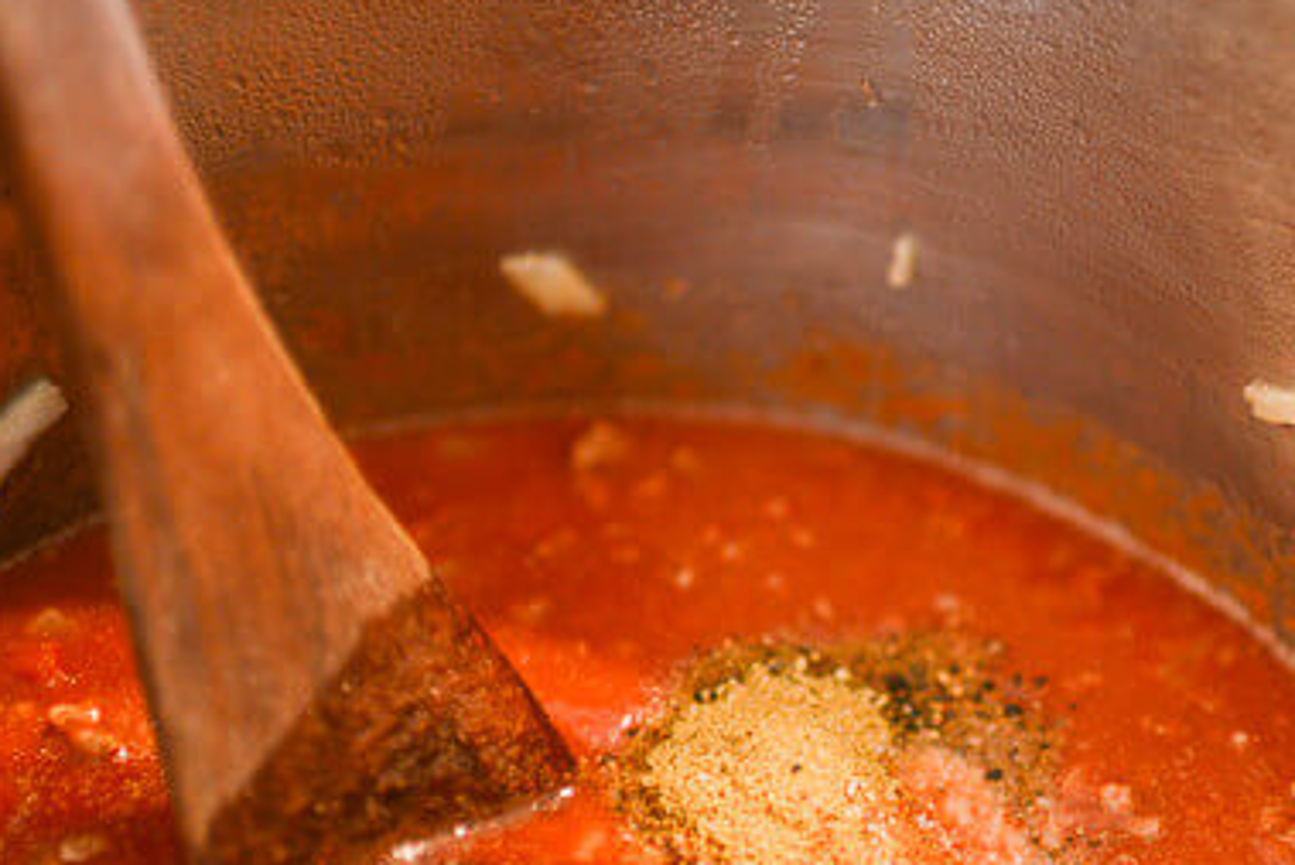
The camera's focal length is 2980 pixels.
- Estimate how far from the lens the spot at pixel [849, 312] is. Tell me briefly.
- Close to 427 millimeters.
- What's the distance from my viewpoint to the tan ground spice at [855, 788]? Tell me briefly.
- The camera is 374 millimeters from the tan ground spice at [855, 788].
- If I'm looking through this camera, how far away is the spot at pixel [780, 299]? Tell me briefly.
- I'd say 428 millimeters.
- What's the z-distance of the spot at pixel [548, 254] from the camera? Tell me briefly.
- Close to 423 millimeters.
